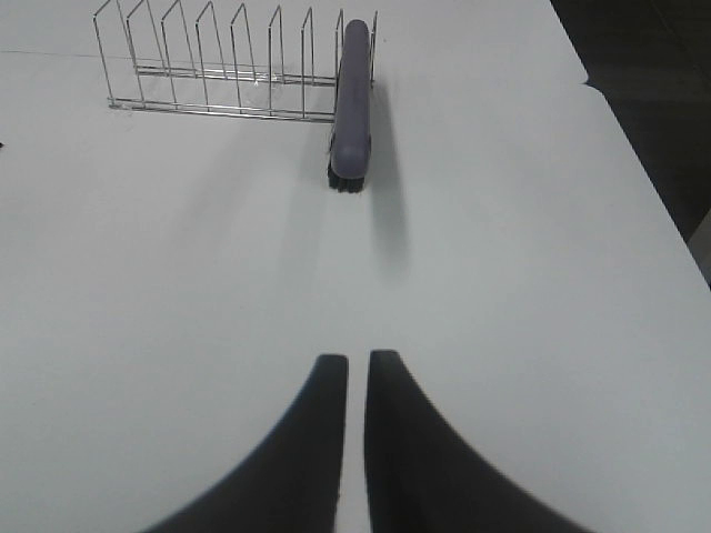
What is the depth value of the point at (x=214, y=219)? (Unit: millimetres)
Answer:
approx. 520 millimetres
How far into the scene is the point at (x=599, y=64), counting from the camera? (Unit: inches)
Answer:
approx. 87.1 inches
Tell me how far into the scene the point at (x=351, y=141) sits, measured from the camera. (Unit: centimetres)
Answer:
approx. 40.8 centimetres
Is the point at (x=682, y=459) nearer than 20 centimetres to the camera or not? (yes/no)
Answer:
no
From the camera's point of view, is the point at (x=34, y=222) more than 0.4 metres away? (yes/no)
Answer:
yes
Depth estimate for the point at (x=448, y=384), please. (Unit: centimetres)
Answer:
approx. 40.4 centimetres
